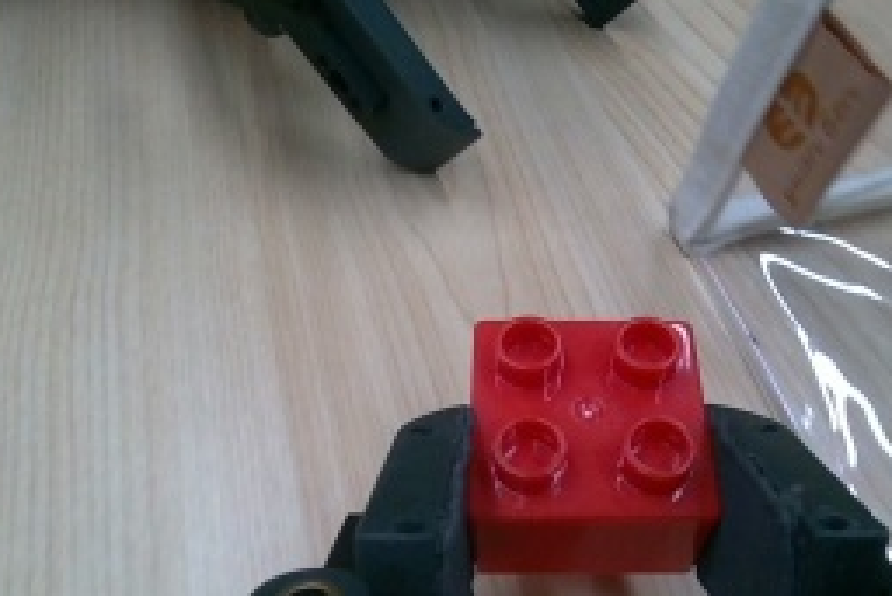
wondering how long the tan label is
30 millimeters
How far is the tan label from where the picture was taken?
116 millimeters
